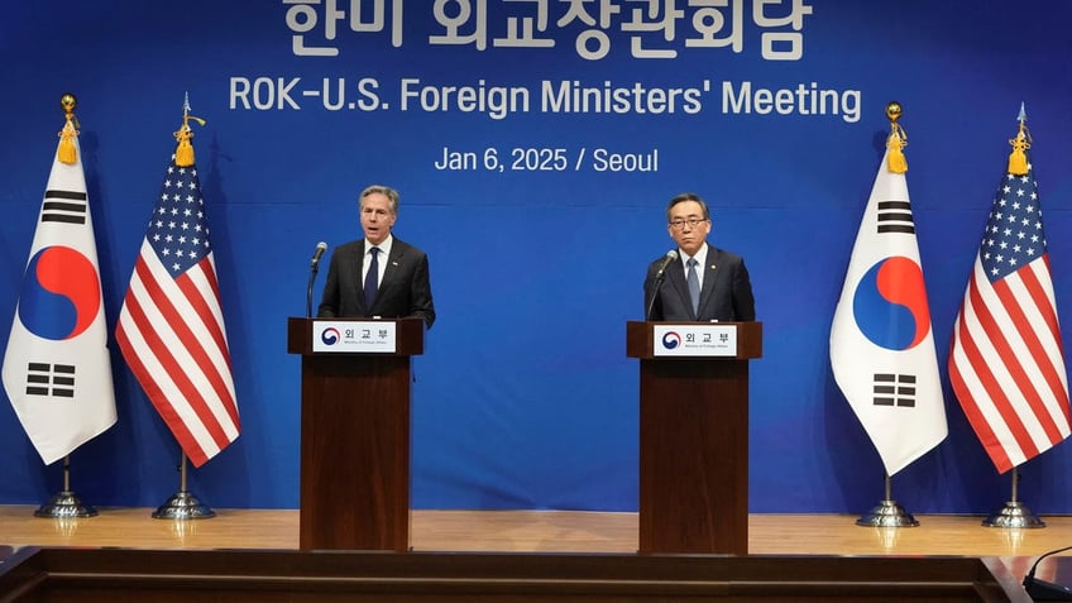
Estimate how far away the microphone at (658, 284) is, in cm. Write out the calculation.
Opposite edges: (675, 250), (646, 319)
Actual span parallel to the image plane ≈ 27.2 cm
Span in the image = √((675 - 646)² + (319 - 250)²) = 75 px
Focal length ≈ 2840 px
Distance = focal length · actual span / span in the image = 2840 · 27.2 / 75 = 1030.0 cm
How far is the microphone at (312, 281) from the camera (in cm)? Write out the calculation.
Opposite edges: (322, 241), (306, 316)
Actual span parallel to the image plane ≈ 26.2 cm
Span in the image = √((322 - 306)² + (316 - 241)²) = 77 px
Distance = focal length · actual span / span in the image = 2840 · 26.2 / 77 = 966.3 cm
